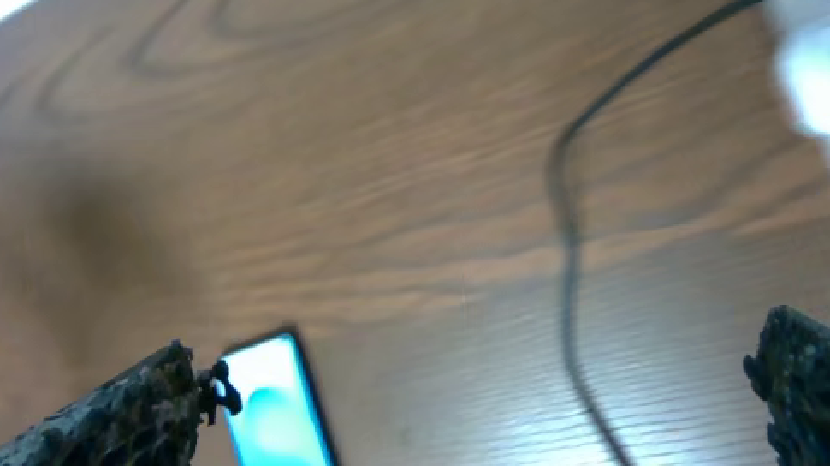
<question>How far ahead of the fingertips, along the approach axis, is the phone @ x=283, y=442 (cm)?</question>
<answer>19.1 cm</answer>
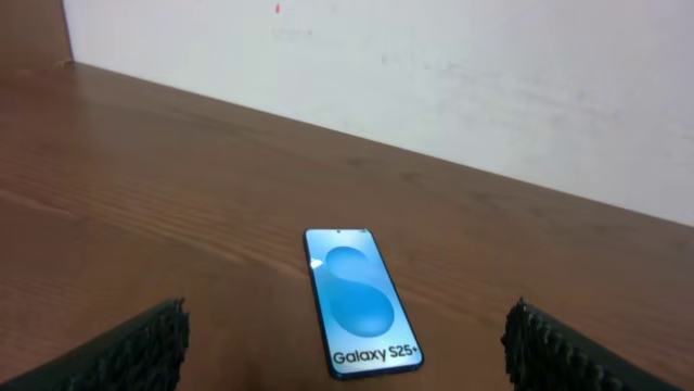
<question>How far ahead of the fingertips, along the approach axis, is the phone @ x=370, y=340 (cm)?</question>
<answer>12.4 cm</answer>
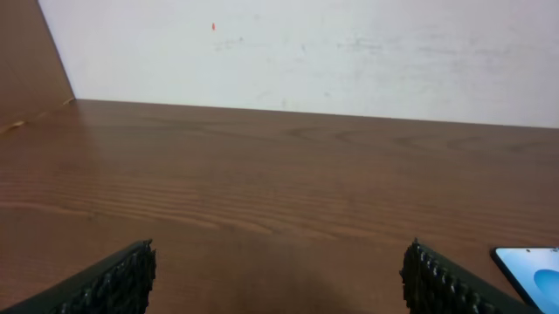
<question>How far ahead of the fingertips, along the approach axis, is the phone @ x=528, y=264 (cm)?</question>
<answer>13.6 cm</answer>
